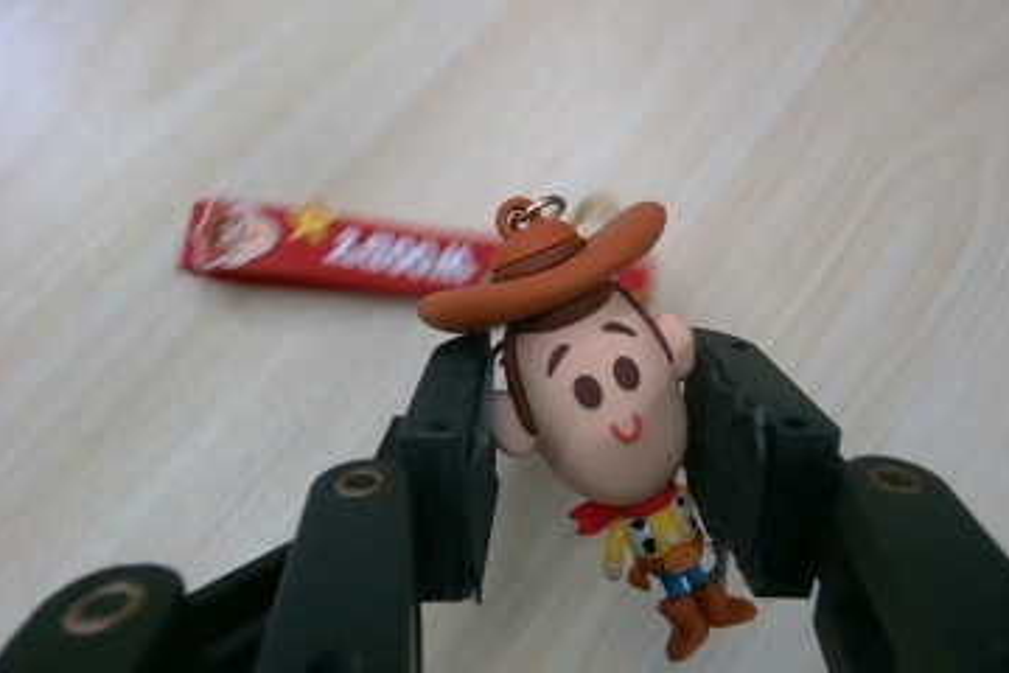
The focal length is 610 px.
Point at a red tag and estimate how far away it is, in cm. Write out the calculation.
Position in the image: (306, 245)
Edges: (338, 287), (344, 214)
Size in the image = sqrt((344 - 338)**2 + (287 - 214)**2) = 73 px
Real size ~ 1.6 cm
Distance = focal length * real size / size in the image = 610 * 1.6 / 73 = 13.4 cm
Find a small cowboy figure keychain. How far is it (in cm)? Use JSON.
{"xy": [587, 410], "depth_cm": 7.6}
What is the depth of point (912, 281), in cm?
14.9
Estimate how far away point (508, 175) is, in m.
0.15
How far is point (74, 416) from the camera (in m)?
0.14
